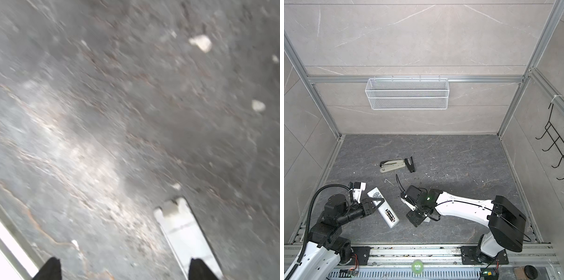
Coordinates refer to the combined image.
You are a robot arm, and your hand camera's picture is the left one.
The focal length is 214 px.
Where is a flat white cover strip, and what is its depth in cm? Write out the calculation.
Pixel: (184, 235)
Endpoints: (171, 250), (204, 234)
Size in pixels = √((204 - 171)² + (250 - 234)²) = 37 px
True size ≈ 2.6 cm
Distance from the camera = focal length · true size / size in pixels = 214 · 2.6 / 37 = 15.0 cm
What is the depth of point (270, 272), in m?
0.151
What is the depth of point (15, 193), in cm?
17.4
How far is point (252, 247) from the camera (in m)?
0.151
